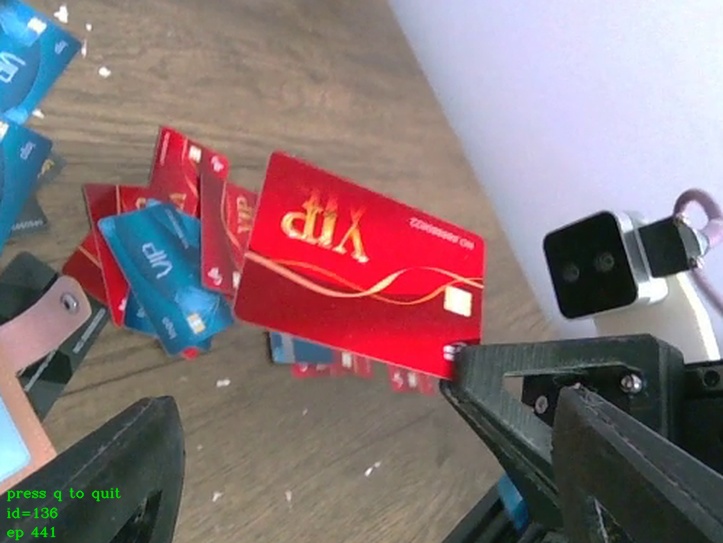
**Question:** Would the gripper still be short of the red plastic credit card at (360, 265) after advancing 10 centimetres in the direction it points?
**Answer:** no

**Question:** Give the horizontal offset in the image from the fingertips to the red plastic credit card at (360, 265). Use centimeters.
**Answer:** About 0.2 centimetres left, I think.

